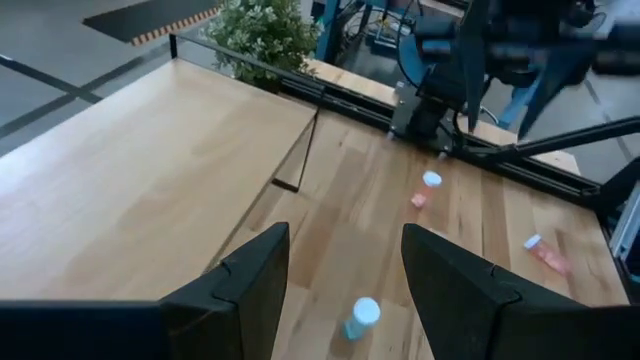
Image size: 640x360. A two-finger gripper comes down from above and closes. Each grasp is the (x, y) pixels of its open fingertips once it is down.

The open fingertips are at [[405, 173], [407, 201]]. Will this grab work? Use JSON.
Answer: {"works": false, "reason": "slips"}

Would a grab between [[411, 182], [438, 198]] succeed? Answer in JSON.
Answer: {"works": true}

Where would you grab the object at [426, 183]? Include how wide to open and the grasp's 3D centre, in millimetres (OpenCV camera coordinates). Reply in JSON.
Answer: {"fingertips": [[412, 182], [437, 197]], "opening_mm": 46, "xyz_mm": [162, 12, 509]}

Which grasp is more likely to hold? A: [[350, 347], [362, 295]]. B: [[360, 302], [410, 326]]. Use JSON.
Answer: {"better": "A", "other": "slips"}

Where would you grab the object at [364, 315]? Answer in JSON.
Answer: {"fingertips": [[341, 305], [376, 337]]}

